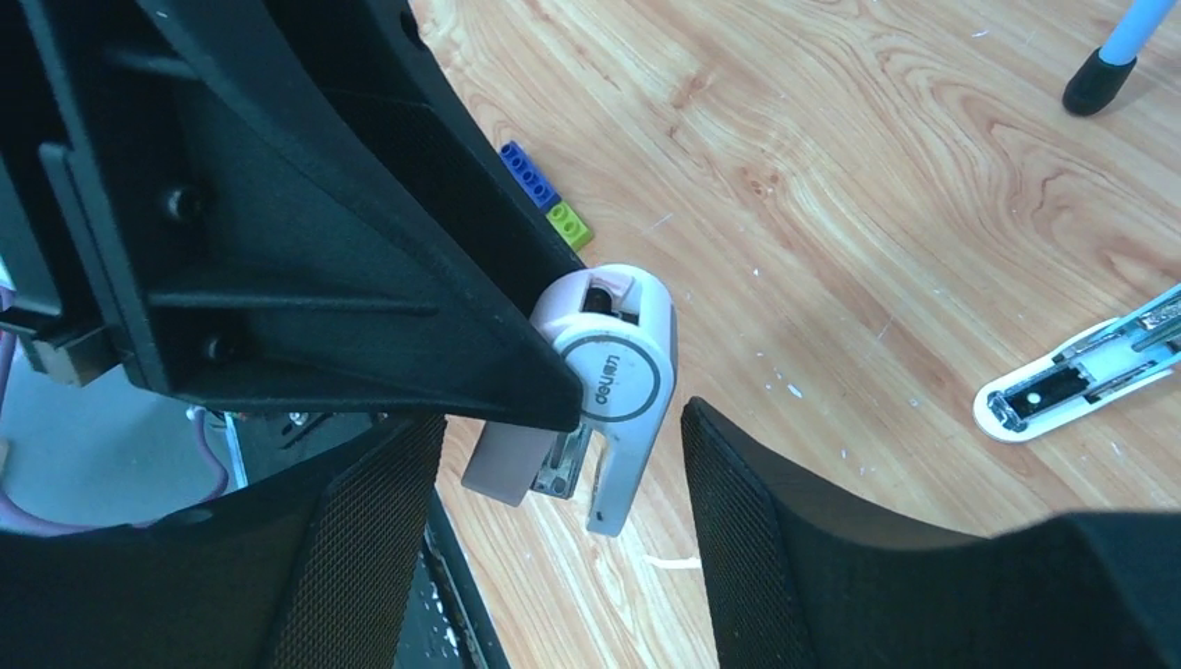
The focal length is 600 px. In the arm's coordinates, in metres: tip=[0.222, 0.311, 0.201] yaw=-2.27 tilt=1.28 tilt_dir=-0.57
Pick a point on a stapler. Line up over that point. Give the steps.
Stapler: pixel (1121, 356)
Spot straight below the gripper: (561, 409)
Offset right in the picture ≈ 0.169 m
Offset up in the picture ≈ 0.043 m
Picture right, in the arm's axes = (cos(yaw), sin(yaw)) = (cos(-2.27), sin(-2.27)) = (-0.644, -0.765)
Picture up, in the arm's axes = (-sin(yaw), cos(yaw)) = (0.765, -0.644)
Move = offset right × picture right + offset up × picture up = 0.169 × (-0.644, -0.765) + 0.043 × (0.765, -0.644) = (-0.076, -0.157) m
Target = tip + move = (0.222, 0.311) + (-0.076, -0.157) = (0.146, 0.154) m
Distance to move = √((-0.076)² + (-0.157)²) = 0.174 m
Lined up already (within 0.02 m)? 0.174 ≥ 0.02, so no
